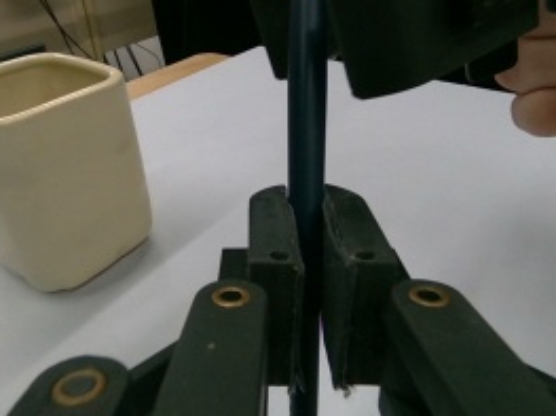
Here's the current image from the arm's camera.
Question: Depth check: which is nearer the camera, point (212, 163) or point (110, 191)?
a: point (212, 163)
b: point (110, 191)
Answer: b

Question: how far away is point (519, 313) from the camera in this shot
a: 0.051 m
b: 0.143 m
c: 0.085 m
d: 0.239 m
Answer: d

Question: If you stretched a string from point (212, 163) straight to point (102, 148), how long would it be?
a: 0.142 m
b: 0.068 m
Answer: a

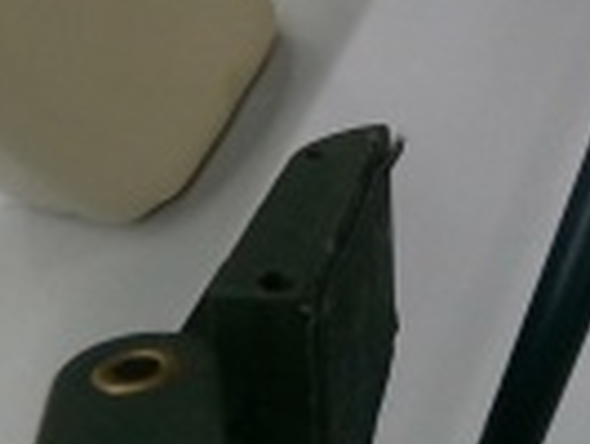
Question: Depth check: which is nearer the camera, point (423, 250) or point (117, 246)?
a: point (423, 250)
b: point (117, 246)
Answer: a

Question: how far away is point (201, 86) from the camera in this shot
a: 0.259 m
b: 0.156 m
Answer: a

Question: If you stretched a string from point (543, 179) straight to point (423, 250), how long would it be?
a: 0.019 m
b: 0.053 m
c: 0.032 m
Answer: c

